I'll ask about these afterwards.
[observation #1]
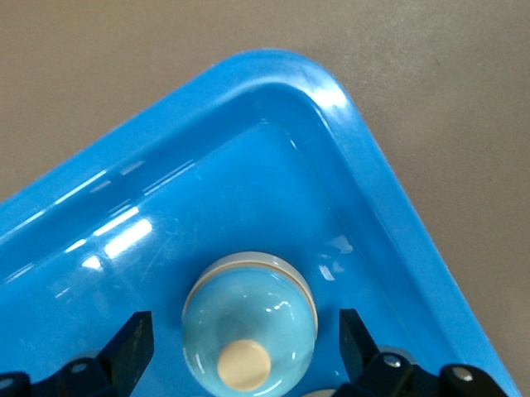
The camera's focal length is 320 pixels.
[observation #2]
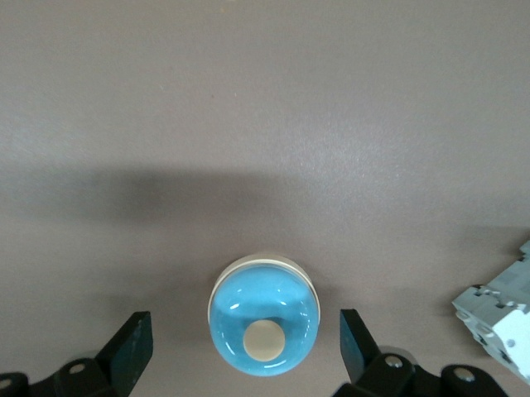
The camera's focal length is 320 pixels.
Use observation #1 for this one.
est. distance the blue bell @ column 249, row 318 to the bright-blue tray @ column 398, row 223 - 6.9 cm
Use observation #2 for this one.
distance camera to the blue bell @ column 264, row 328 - 14.9 cm
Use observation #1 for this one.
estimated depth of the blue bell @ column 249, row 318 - 12.4 cm
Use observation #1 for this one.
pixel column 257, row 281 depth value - 13.1 cm
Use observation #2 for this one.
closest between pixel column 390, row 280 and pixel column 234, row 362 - pixel column 234, row 362
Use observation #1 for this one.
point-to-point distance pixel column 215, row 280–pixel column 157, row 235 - 4.2 cm
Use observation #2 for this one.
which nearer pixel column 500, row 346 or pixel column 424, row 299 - pixel column 500, row 346
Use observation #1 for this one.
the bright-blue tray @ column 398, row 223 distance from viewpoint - 12.6 cm
